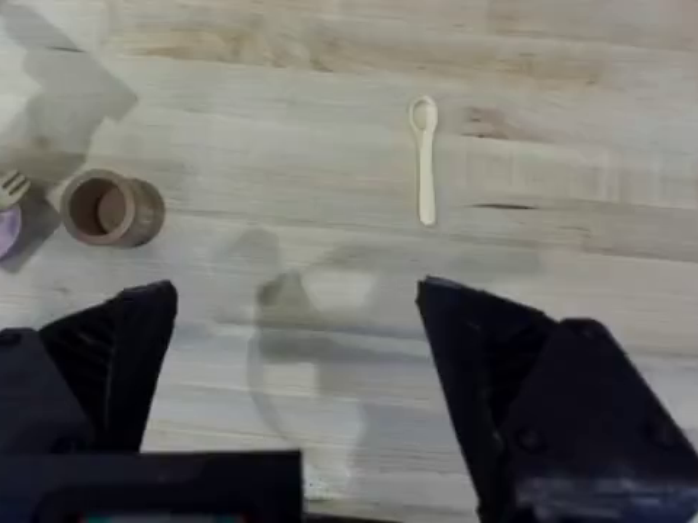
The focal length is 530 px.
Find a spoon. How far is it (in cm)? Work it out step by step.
Location: (423, 153)
Endpoints: (423, 96), (423, 224)
Span in pixels = 224 - 96 = 128 px
True span: about 11.2 cm
Depth = focal length * true span / span in pixels = 530 * 11.2 / 128 = 46.4 cm
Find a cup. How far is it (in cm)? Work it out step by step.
Location: (111, 208)
Endpoints: (59, 203), (165, 213)
Span in pixels = sqrt((165 - 59)^2 + (213 - 203)^2) = 106 px
True span: about 8.4 cm
Depth = focal length * true span / span in pixels = 530 * 8.4 / 106 = 42.0 cm
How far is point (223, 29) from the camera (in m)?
0.466
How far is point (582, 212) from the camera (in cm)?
46.1
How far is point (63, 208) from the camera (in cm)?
40.4
